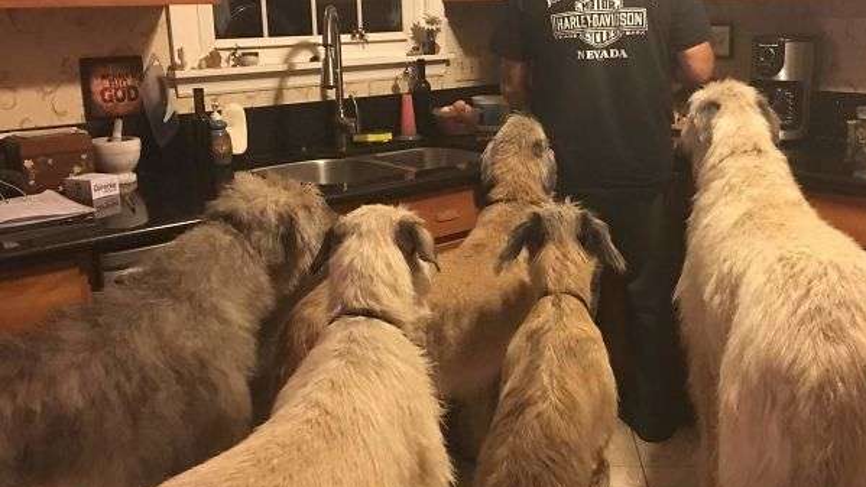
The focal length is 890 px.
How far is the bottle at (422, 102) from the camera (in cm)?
382.0
